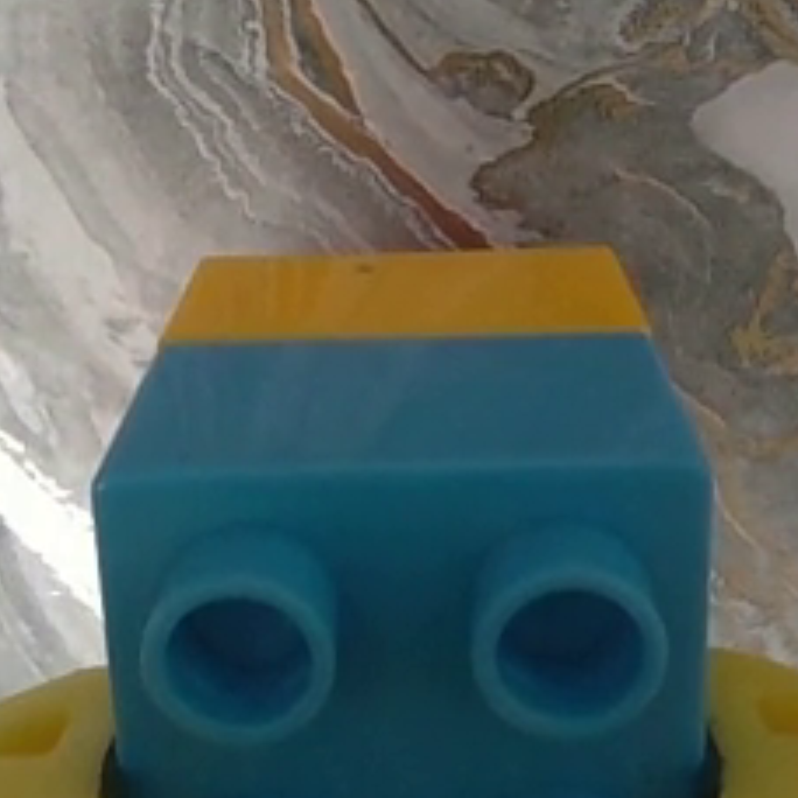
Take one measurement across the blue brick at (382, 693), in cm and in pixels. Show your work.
Actual span ≈ 3.2 cm
Edge pixels: (113, 693), (701, 693)
Span in pixels = 701 - 113 = 588 px
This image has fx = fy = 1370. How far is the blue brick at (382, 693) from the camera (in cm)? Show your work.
Depth = focal length * actual span / span in pixels = 1370 * 3.2 / 588 = 7.5 cm
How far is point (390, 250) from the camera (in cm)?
14.5
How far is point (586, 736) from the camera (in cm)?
7.4
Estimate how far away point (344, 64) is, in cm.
14.0
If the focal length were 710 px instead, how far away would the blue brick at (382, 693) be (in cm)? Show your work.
Depth = focal length * actual span / span in pixels = 710 * 3.2 / 588 = 3.9 cm
